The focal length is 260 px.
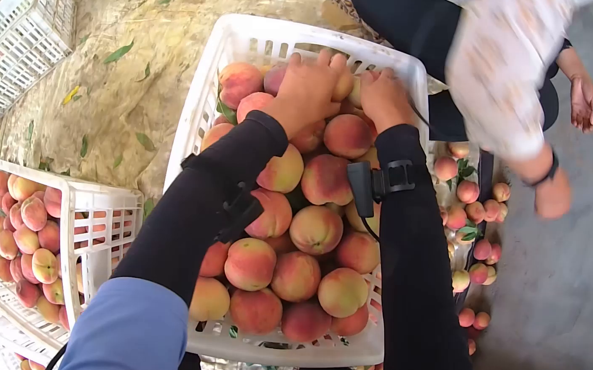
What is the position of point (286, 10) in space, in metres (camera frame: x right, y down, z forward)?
(-0.028, -0.525, 0.652)

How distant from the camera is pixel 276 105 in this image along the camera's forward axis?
327mm

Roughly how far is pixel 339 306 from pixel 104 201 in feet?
1.47

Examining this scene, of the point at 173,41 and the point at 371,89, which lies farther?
the point at 173,41

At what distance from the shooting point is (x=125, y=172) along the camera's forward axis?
55.7 centimetres

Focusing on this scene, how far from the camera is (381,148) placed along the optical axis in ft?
1.02

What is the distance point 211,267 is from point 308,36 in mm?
372

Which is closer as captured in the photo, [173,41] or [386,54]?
[386,54]

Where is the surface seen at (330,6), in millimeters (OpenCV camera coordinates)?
(89, -448, 535)

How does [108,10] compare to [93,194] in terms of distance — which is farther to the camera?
[108,10]

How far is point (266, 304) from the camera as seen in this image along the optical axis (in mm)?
344

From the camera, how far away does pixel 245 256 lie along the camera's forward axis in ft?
1.10

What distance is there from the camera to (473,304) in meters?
0.70

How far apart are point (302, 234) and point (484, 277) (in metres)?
0.71

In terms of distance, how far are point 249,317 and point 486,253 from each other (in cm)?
75.7

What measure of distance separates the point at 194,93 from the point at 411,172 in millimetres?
288

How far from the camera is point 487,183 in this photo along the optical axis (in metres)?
0.71

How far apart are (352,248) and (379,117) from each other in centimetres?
19.7

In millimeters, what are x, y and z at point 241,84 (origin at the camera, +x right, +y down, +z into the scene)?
(-85, -154, 370)

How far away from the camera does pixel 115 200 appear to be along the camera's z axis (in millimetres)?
439

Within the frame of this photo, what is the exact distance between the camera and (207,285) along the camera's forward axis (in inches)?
13.02
